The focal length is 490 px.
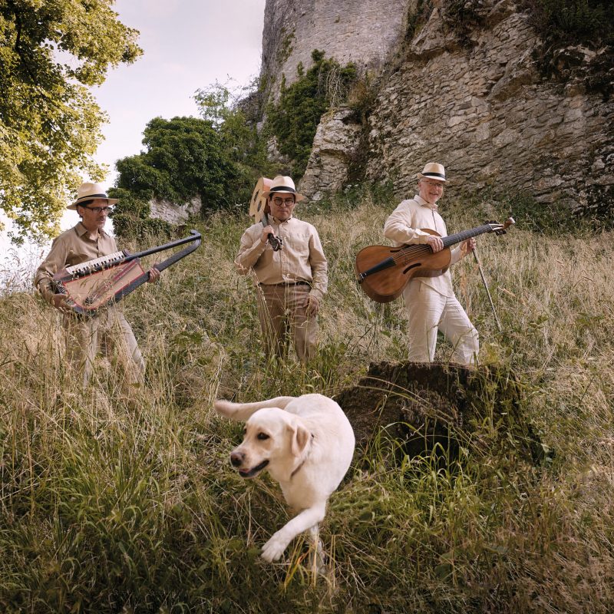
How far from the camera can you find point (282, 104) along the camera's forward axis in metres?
17.6

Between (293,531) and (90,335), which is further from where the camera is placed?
(90,335)

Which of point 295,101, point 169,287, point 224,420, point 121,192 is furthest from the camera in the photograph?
point 295,101

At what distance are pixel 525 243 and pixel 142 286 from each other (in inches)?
236

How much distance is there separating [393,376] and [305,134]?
1486 centimetres

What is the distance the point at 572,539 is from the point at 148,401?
212 cm

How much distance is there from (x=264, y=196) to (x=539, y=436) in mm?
3241

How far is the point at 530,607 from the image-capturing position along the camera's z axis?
73.2 inches

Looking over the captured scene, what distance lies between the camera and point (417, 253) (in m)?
4.20

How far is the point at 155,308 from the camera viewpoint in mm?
6113

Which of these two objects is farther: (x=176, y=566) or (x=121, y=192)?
(x=121, y=192)

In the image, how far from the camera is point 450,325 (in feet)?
14.0

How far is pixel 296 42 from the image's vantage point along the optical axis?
1873 centimetres

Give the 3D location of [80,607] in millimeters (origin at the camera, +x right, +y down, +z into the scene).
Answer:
(-869, 1156, 1870)

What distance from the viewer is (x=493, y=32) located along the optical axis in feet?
35.6

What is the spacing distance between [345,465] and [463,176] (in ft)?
33.6

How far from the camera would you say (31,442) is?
8.23 feet

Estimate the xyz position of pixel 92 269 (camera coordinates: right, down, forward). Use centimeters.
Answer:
(-170, -30, 386)

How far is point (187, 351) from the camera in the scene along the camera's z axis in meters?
3.81

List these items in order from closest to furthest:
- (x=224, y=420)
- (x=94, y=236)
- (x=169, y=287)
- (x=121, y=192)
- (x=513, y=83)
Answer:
(x=224, y=420) → (x=94, y=236) → (x=169, y=287) → (x=513, y=83) → (x=121, y=192)

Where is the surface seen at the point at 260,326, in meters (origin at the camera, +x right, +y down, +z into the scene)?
(-0.44, 0.19, 4.64)

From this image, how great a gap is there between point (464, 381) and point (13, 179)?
1123 centimetres
